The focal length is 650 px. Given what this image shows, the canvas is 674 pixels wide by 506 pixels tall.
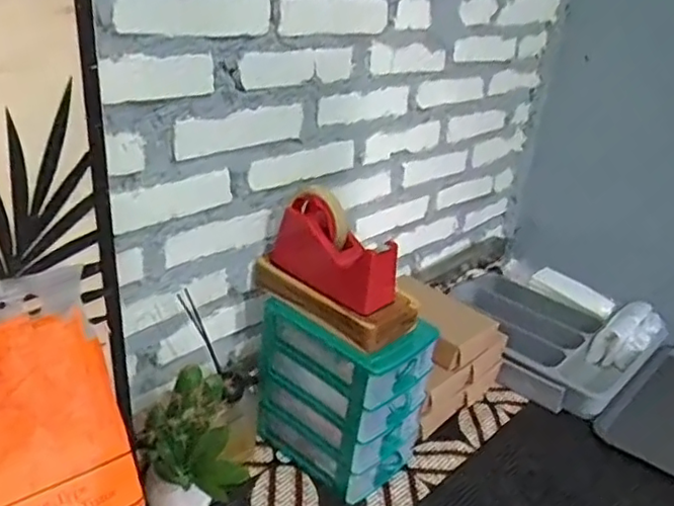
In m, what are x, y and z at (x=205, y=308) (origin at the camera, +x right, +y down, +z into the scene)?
(-0.162, 0.068, 0.799)

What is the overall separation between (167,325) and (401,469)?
1.177 ft

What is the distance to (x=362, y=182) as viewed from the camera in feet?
3.051

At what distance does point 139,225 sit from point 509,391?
25.29 inches

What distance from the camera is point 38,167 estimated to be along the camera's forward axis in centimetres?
54.9

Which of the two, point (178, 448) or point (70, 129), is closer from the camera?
point (70, 129)

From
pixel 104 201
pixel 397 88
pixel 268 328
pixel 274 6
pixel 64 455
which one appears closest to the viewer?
pixel 64 455

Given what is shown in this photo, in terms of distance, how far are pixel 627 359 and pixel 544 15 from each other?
598 millimetres

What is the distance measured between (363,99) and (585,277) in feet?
4.341

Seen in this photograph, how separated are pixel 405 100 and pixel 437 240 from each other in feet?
0.992

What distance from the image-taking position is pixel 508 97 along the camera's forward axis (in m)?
1.145

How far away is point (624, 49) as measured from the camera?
3.640 ft

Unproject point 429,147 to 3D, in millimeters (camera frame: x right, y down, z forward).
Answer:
(147, -168, 1029)

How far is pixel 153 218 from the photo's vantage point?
2.246 ft

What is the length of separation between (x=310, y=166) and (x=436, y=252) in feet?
1.319

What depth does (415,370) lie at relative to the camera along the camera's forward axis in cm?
78.0

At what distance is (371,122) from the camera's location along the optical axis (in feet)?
2.956

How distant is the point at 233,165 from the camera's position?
2.461ft

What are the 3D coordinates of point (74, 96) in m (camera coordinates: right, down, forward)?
(-0.225, -0.134, 0.554)

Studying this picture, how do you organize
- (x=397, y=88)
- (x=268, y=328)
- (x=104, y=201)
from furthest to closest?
(x=397, y=88) > (x=268, y=328) > (x=104, y=201)

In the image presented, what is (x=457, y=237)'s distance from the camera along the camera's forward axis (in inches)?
46.66

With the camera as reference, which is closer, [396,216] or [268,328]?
[268,328]

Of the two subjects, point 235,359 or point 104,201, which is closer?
point 104,201
